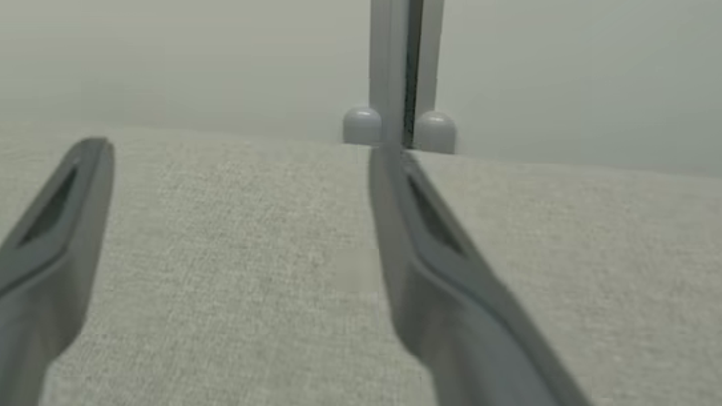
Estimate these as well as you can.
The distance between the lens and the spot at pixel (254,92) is 671 millimeters.
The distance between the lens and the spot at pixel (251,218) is 297 millimeters.
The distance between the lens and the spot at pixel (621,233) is 304 millimeters.
